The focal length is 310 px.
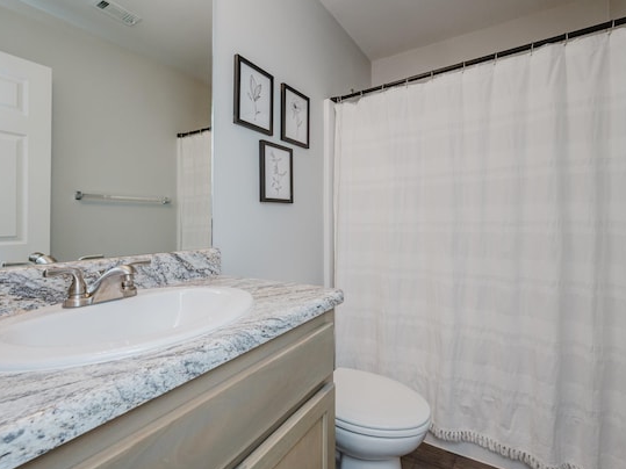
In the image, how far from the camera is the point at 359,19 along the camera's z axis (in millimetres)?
1959

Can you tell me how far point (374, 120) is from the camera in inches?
68.7

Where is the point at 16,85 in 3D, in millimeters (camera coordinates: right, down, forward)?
(-692, -349, 752)

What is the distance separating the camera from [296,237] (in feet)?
5.44

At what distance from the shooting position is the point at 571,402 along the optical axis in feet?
4.06

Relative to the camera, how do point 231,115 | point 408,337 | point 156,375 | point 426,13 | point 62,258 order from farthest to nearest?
1. point 426,13
2. point 408,337
3. point 231,115
4. point 62,258
5. point 156,375

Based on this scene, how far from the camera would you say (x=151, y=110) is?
3.46 feet

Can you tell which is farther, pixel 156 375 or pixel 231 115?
pixel 231 115

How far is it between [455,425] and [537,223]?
103 cm

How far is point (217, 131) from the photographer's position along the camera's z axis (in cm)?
121

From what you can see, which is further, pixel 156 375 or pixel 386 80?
pixel 386 80

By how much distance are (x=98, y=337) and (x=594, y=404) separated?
174 cm

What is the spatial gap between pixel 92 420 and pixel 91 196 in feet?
2.41

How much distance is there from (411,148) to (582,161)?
2.36 ft

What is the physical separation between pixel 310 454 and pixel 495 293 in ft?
3.57

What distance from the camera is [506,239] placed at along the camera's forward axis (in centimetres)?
136

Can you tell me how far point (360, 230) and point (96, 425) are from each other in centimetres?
152

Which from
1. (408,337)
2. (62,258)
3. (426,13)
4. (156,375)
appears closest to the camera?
(156,375)

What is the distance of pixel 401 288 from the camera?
5.36 ft

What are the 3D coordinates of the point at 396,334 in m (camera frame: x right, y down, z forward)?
(0.46, 0.55, 1.64)

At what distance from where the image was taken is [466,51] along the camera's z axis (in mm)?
2137

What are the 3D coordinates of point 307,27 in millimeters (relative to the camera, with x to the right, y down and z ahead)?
(-28, -1141, 1713)

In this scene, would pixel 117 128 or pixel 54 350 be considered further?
pixel 117 128
